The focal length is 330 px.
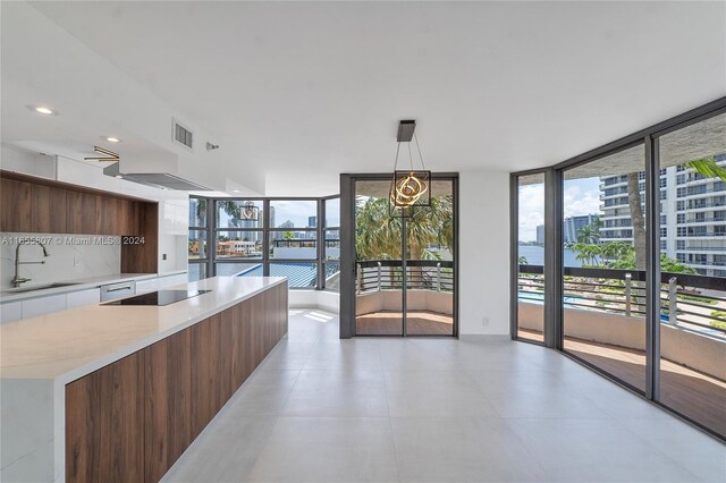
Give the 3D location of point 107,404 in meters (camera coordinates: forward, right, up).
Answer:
(1.48, -1.16, -0.74)

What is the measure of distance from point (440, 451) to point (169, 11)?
3.02 metres

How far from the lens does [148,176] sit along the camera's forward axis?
269 cm

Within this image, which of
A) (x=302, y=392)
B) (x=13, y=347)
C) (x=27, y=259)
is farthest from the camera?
(x=27, y=259)

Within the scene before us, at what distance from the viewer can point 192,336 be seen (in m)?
2.24

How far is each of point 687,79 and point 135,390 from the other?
3827mm

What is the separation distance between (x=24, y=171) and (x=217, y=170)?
1936 millimetres

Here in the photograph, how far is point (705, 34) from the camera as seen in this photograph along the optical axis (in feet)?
5.64

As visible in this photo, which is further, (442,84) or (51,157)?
(51,157)

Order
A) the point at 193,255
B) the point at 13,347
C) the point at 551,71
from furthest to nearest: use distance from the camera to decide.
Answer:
the point at 193,255 → the point at 551,71 → the point at 13,347

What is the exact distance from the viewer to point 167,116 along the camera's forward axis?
2549 mm

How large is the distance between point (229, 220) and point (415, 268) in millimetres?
4270

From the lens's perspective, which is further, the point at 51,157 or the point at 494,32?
the point at 51,157

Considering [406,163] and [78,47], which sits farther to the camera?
[406,163]

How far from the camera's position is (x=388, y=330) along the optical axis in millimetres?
5211

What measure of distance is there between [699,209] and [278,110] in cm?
373

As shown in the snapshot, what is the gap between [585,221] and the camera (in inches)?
164

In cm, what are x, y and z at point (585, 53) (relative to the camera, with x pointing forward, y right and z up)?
(188, 128, 108)

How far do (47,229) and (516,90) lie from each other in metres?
5.18

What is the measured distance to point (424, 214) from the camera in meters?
5.20

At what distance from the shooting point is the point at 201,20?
1.62 metres

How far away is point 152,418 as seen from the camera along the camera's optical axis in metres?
1.79

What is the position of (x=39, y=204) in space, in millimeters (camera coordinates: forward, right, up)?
(3816, -3766, 429)
